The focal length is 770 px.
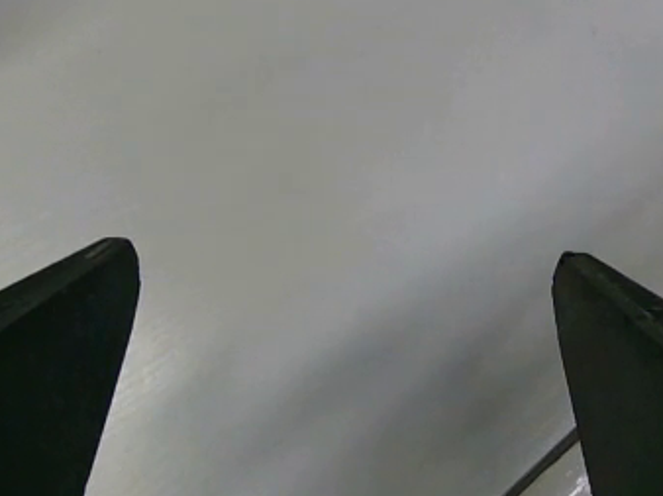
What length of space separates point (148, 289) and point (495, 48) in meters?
0.196

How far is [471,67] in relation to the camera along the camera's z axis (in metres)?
0.360

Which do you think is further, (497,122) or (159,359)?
(497,122)

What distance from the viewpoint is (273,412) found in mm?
319

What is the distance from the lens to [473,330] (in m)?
0.337

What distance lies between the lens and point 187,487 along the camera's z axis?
12.17 inches

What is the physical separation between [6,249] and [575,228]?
0.246 m

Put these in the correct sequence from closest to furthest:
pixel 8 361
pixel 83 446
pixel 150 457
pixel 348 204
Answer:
pixel 8 361 < pixel 83 446 < pixel 150 457 < pixel 348 204

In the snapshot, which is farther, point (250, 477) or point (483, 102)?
point (483, 102)

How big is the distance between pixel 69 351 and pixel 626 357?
0.273 feet

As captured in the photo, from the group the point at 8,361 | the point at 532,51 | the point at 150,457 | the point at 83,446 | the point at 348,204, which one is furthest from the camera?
the point at 532,51

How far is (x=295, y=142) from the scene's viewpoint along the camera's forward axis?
340 millimetres

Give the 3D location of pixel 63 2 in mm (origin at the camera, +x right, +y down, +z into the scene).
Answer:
(-118, -108, 336)

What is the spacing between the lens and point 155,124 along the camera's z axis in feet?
1.090

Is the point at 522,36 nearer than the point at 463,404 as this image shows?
No

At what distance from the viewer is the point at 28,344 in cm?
11.0

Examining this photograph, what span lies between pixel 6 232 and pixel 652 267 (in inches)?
11.15

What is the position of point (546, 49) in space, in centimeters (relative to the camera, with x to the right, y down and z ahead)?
(10.6, -9.8, 36.8)

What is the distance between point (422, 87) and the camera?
1.162 feet

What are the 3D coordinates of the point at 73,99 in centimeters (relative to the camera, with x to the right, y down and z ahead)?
(-10.9, -6.4, 32.9)

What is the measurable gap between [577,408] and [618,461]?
23 millimetres

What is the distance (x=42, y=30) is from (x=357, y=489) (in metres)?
0.235

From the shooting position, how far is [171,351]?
1.040 ft
